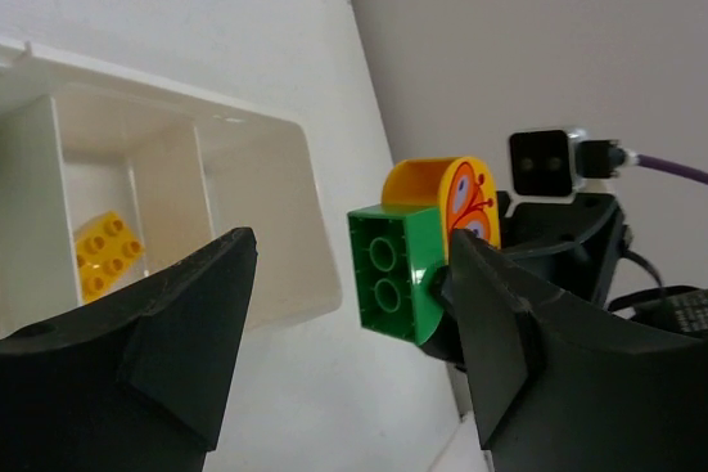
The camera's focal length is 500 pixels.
Vertical direction in the photo, the white three-compartment tray at (x=76, y=138) to the green brick at (x=396, y=241): down.
Moving the green brick at (x=396, y=241) over to the yellow-orange lego at (x=108, y=247) requires a horizontal shift in the frame to the left.
Moving the white three-compartment tray at (x=76, y=138) over to the green brick at (x=396, y=241) requires a horizontal shift in the frame to the right.
Pushing the green brick at (x=396, y=241) to the white three-compartment tray at (x=76, y=138) moves it, in depth from the camera, farther
the depth move for the green brick at (x=396, y=241) to reach the yellow-orange lego at (x=108, y=247), relative to the camera, is farther
The yellow-orange lego at (x=108, y=247) is the target; the vertical direction the white three-compartment tray at (x=76, y=138) needs to travel in the image is down.
